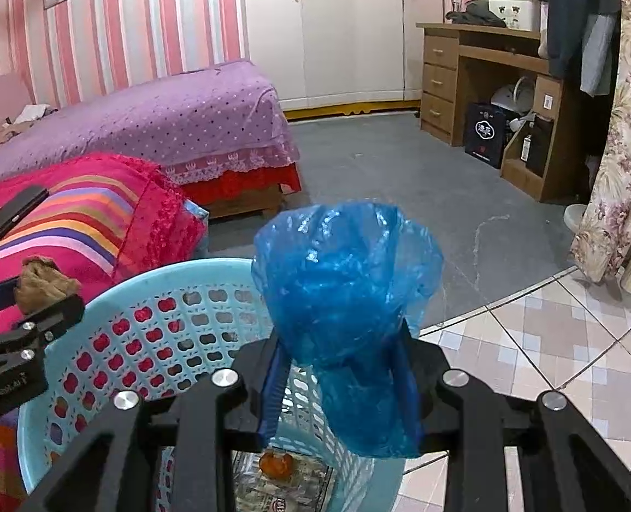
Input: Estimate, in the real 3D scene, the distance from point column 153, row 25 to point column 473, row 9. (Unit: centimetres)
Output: 249.4
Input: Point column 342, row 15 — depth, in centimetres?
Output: 196.9
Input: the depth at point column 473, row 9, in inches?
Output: 55.2
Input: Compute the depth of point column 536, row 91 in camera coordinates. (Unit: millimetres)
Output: 1077
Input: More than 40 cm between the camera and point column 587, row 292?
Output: Yep
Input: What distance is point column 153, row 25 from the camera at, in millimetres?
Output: 2119
